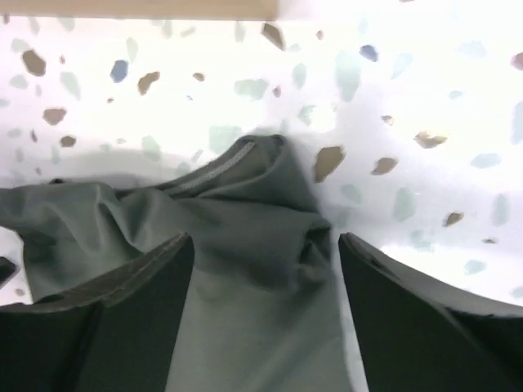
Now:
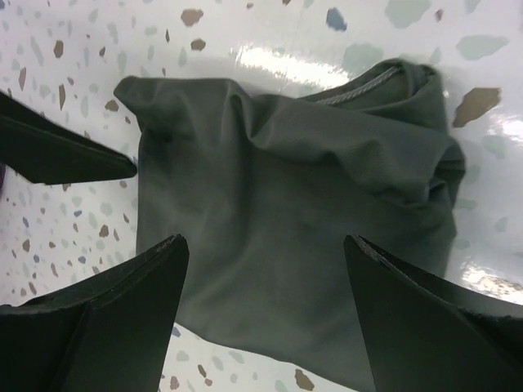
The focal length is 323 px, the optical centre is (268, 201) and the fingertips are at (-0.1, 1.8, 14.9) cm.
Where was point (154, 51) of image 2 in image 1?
[23, 152]
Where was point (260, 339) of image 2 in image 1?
out of view
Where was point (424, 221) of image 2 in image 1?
[309, 275]
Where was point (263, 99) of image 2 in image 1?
[135, 199]
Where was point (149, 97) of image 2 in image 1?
[18, 211]
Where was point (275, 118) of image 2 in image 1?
[151, 221]
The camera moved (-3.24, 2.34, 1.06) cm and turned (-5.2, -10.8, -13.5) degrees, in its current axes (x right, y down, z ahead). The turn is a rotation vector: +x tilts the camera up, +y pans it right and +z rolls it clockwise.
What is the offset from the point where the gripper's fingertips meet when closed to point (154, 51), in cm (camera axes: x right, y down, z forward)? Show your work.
Same point in image 1: (23, 152)
Lens distortion: small
Corrected for the turn = (23, 152) rotated by (5.2, 10.8, 13.5) degrees = (122, 84)
Shift in y = 84 - 51 = 33 px
Pixels from centre = 84 - 201 = -117 px
Depth = (focal length · move down - pixels from centre · move ahead) / shift = (323 · 2.34 - (-117) · 1.06) / 33 = (755.82 - (-124.02)) / 33 = 879.84 / 33 = 26.7 cm
Right of the camera ≈ -9.5 cm
Down from the camera ≈ -12.6 cm
From the fingertips = (right, down, depth) - fingertips = (-9.5, -12.6, 26.7) - (-0.1, 1.8, 14.9) = (-9.4, -14.4, 11.8) cm
If I closed now, would that point be between the fingertips? no
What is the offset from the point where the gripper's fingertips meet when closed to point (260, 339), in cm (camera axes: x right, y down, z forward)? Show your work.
Same point in image 1: out of view, so can't triangulate
Depth ≈ 21.4 cm
Right of the camera = (x - centre x) · depth / focal length = (260 - 268) · 21.4 / 323 = -0.5 cm
Down from the camera = (y - centre y) · depth / focal length = (339 - 201) · 21.4 / 323 = 9.1 cm
From the fingertips = (right, down, depth) - fingertips = (-0.5, 9.1, 21.4) - (-0.1, 1.8, 14.9) = (-0.4, 7.3, 6.5) cm
If I closed now, would that point be between the fingertips? no
